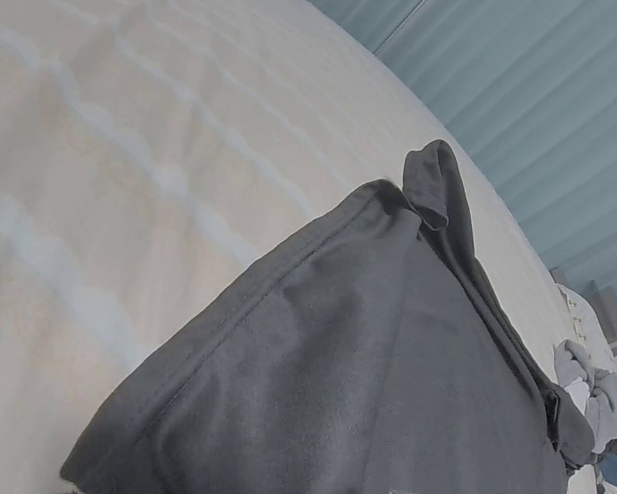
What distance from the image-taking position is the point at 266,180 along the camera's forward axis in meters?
0.208

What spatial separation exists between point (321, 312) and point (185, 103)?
0.159 m

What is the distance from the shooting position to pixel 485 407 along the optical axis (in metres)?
0.230

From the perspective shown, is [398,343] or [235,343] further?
[398,343]

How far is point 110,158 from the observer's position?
0.453 feet

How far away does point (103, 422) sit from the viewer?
7.0cm

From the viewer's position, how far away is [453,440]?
17.6cm

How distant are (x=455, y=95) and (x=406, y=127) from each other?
1.008 meters

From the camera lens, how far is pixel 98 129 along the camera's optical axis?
5.66 inches

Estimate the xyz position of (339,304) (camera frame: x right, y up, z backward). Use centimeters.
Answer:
(1.5, -2.6, -15.5)

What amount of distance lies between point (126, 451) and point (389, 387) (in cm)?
12.9

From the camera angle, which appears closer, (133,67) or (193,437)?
(193,437)

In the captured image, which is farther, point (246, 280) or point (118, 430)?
point (246, 280)

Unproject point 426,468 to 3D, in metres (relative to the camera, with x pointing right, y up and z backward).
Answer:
(0.067, -0.108, -0.146)

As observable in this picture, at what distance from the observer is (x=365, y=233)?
0.223m

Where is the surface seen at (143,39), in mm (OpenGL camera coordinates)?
(-114, 168, -225)

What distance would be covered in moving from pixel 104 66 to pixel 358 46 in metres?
1.052

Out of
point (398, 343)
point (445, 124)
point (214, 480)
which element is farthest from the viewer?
point (445, 124)

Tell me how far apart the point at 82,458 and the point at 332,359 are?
10.2cm

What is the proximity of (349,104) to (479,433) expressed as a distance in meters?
0.391

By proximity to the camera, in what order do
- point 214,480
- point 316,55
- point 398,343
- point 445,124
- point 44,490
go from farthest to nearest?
point 445,124 > point 316,55 > point 398,343 > point 214,480 > point 44,490

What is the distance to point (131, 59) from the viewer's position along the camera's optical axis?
200 mm

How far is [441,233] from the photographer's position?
1.047 ft
